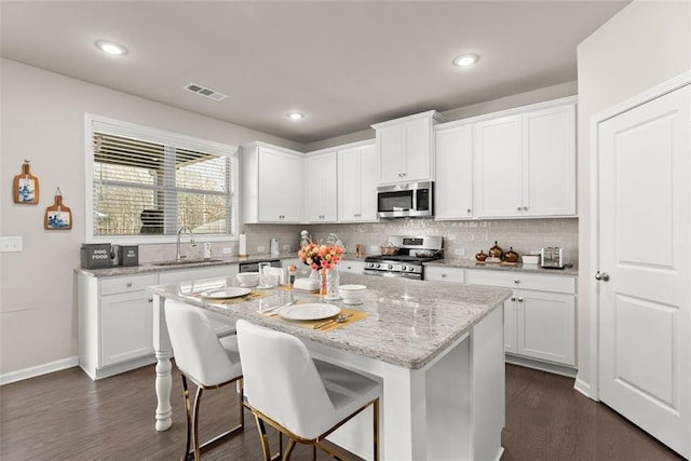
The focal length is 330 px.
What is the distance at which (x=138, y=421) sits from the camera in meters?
2.24

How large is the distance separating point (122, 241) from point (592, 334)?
4.40 m

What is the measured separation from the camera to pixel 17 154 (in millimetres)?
2873

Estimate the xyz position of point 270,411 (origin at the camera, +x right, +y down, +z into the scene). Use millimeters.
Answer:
(-283, 684, 1256)

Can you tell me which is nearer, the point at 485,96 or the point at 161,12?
the point at 161,12

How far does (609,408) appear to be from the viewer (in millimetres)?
2361

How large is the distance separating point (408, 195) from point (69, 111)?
355 centimetres

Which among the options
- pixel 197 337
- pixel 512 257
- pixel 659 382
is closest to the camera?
pixel 197 337

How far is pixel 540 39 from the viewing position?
255 cm

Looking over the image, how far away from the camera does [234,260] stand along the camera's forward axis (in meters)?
3.95

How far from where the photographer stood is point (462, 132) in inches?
145

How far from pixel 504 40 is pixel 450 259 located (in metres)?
2.31

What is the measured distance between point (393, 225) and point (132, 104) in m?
3.38

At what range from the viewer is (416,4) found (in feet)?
7.11

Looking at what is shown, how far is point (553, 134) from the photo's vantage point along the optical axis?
3137mm

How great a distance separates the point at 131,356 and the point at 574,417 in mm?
3608

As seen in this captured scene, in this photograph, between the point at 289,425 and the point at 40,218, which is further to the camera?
the point at 40,218

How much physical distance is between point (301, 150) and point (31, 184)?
11.7ft

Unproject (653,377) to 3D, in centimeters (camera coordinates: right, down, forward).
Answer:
(190, 90, 205)

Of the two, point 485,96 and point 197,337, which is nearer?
point 197,337

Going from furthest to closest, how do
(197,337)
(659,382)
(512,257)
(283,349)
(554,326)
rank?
(512,257)
(554,326)
(659,382)
(197,337)
(283,349)

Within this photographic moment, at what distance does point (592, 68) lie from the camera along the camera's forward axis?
99.3 inches

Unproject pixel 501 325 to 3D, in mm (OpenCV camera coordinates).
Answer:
(862, 525, 1840)
